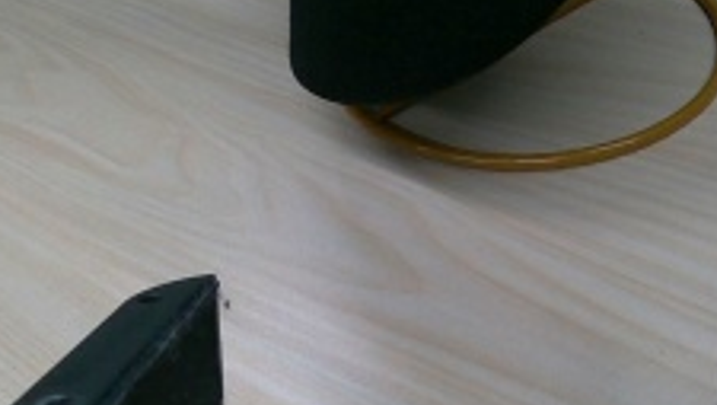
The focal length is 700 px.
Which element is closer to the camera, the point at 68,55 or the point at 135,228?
the point at 135,228

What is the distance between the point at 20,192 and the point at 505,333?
0.614 feet

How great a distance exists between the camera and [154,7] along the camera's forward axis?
0.350 m

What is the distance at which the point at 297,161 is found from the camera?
0.830 ft

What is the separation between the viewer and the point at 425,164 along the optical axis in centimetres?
24.1

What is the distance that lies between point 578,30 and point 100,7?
0.231 metres

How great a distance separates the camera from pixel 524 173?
0.230m

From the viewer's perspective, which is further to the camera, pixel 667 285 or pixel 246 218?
pixel 246 218

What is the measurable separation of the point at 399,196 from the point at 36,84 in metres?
0.184

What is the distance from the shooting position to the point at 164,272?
0.225m

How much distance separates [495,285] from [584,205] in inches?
1.67

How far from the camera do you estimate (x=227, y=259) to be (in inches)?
8.82

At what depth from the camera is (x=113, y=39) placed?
0.335m

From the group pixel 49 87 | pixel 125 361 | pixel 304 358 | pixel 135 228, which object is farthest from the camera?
pixel 49 87

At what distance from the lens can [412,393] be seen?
17.9 centimetres

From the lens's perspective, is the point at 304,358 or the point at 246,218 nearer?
the point at 304,358

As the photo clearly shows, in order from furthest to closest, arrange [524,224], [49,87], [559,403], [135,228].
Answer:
[49,87] → [135,228] → [524,224] → [559,403]

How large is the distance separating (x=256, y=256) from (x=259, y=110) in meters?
0.077

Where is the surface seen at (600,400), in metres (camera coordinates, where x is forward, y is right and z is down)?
(0.168, 0.061, 0.050)

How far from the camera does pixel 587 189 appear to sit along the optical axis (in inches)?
8.67

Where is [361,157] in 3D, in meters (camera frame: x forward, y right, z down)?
(0.248, 0.002, -0.015)

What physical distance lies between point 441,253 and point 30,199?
0.154 m

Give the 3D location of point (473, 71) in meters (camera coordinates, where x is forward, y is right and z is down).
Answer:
(0.170, 0.028, -0.031)
